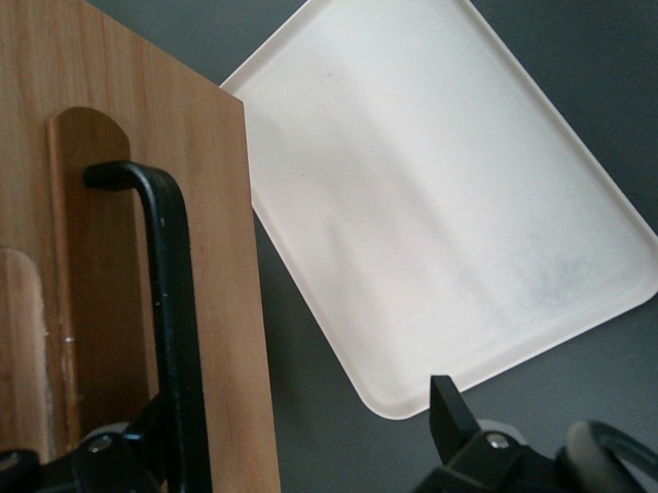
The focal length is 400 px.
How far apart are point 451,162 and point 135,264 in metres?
0.274

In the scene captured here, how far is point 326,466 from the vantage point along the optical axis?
0.394m

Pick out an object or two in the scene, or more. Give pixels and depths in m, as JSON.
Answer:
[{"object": "black handle", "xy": [169, 307], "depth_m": 0.118}]

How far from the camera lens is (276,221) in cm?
41.0

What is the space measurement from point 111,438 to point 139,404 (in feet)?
0.164

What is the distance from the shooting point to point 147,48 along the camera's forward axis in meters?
0.186

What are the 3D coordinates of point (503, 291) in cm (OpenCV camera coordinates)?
(14.2, 3.7, 33.0)

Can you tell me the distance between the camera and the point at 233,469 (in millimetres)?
186

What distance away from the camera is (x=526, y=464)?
9.3 cm

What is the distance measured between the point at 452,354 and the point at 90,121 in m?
0.312

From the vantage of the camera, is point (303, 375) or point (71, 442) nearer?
point (71, 442)

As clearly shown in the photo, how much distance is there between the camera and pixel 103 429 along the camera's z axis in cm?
11.8

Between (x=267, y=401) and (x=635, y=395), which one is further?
(x=635, y=395)

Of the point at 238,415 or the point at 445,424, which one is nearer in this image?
the point at 445,424

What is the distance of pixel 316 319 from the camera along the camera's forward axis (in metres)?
0.389

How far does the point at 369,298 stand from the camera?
37.3 cm

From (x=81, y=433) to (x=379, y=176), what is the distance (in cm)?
30.1

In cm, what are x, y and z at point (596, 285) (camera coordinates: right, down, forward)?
(20.4, 3.0, 30.5)
